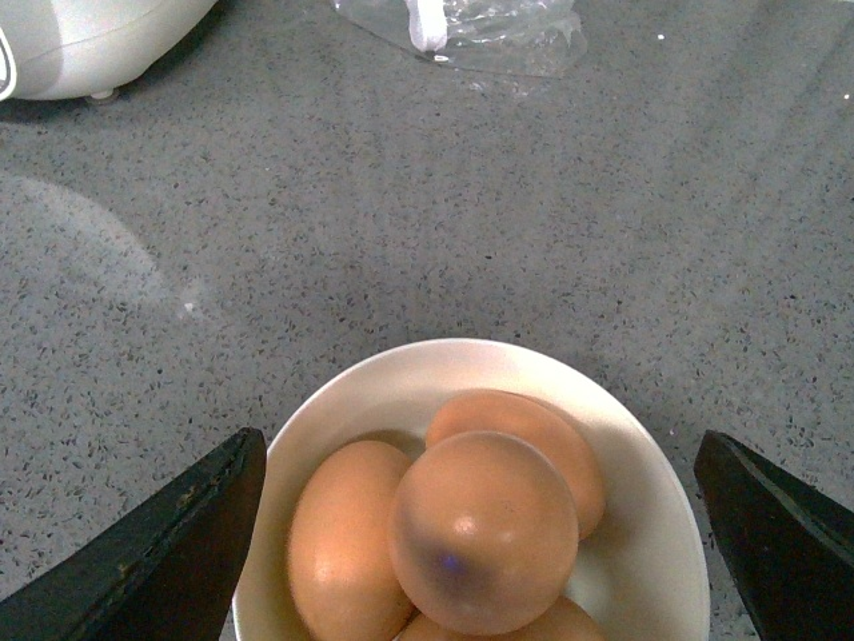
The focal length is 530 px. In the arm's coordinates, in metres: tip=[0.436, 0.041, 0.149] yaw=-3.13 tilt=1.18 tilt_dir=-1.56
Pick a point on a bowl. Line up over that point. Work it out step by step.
Bowl: pixel (638, 580)
Going straight down, the gripper lands at: (467, 463)
Error right in the image ≈ 0.051 m
Error up in the image ≈ -0.010 m
Image right, in the arm's axes = (cos(yaw), sin(yaw)) = (cos(-3.13), sin(-3.13)) = (-1.000, -0.012)
Image up, in the arm's axes = (-sin(yaw), cos(yaw)) = (0.012, -1.000)
Move = error right · image right + error up · image up = 0.051 · (-1.000, -0.012) + (-0.010) · (0.012, -1.000) = (-0.051, 0.009) m
Target = tip + move = (0.436, 0.041) + (-0.051, 0.009) = (0.385, 0.050) m
Distance to move = √((-0.051)² + 0.009²) = 0.052 m
Lined up before the move (within 0.02 m)? 0.052 ≥ 0.02, so no
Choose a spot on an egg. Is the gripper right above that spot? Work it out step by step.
Egg: pixel (485, 521)
Going straight down, the gripper lands at: (467, 463)
Error right in the image ≈ 0.003 m
Error up in the image ≈ -0.011 m
Image right, in the arm's axes = (cos(yaw), sin(yaw)) = (cos(-3.13), sin(-3.13)) = (-1.000, -0.012)
Image up, in the arm's axes = (-sin(yaw), cos(yaw)) = (0.012, -1.000)
Move = error right · image right + error up · image up = 0.003 · (-1.000, -0.012) + (-0.011) · (0.012, -1.000) = (-0.003, 0.011) m
Target = tip + move = (0.436, 0.041) + (-0.003, 0.011) = (0.433, 0.052) m
Distance to move = √((-0.003)² + 0.011²) = 0.011 m
Lined up (within 0.02 m)? 0.011 < 0.02, so yes
